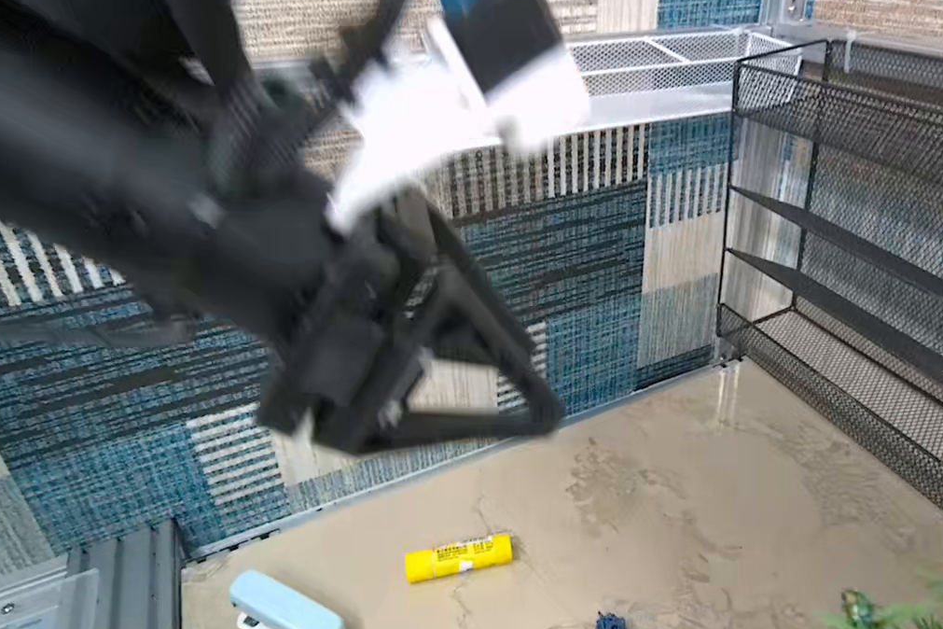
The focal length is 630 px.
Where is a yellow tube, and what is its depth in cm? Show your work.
Location: (450, 559)
Edge pixels: (405, 569), (511, 546)
Apparent span = √((511 - 405)² + (569 - 546)²) = 108 px
Physical span ≈ 9.9 cm
Distance = focal length × physical span / apparent span = 630 × 9.9 / 108 = 57.8 cm
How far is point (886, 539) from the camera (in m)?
0.616
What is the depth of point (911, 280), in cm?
61.4
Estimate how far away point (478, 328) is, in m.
0.213
